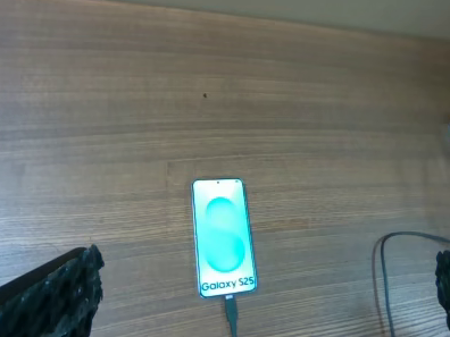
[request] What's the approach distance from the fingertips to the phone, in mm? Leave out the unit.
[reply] 288
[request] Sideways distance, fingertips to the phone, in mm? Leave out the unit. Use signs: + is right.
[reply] -65
